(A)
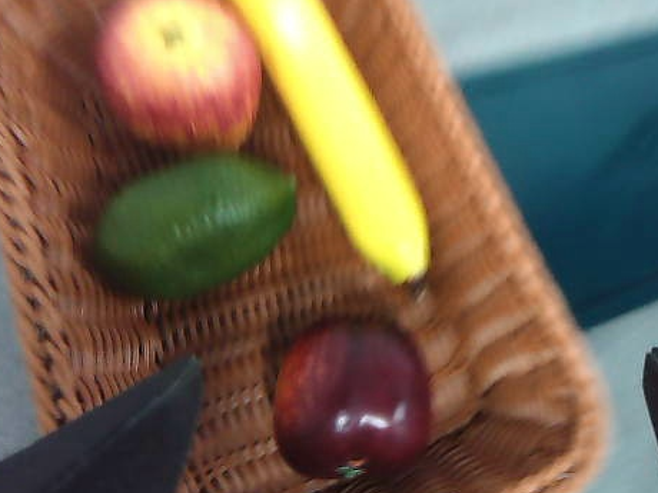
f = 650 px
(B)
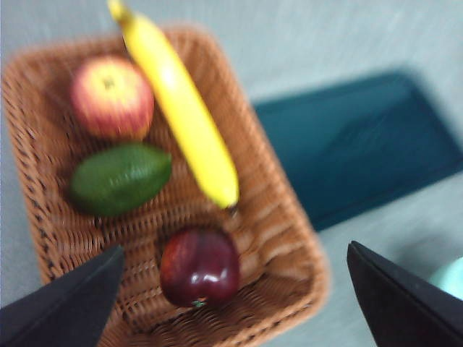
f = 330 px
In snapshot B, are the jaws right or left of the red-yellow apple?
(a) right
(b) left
(a)
